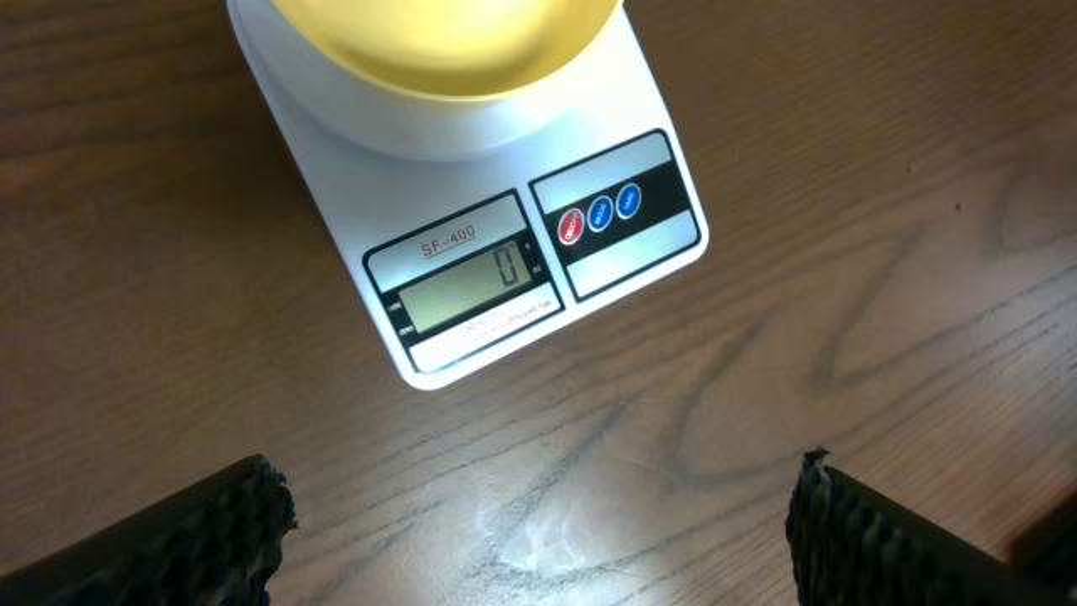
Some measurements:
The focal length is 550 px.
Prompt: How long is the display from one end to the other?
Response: roughly 5.1 cm

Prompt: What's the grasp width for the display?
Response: roughly 1.8 cm

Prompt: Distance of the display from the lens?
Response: roughly 22.4 cm

